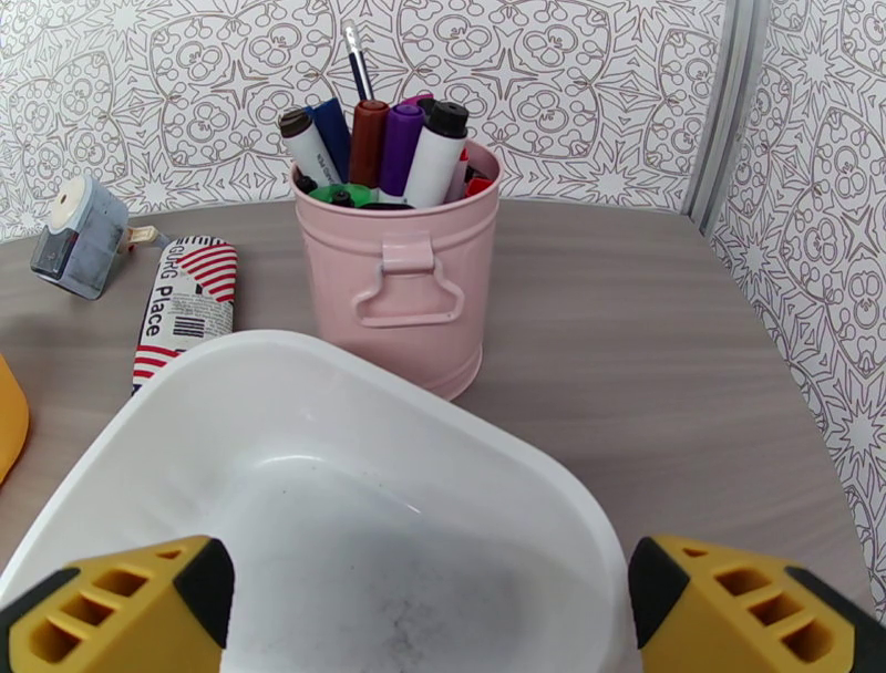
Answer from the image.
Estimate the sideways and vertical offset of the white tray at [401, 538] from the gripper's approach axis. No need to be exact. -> 2 centimetres left and 7 centimetres down
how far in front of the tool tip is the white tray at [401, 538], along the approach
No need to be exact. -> 7 centimetres
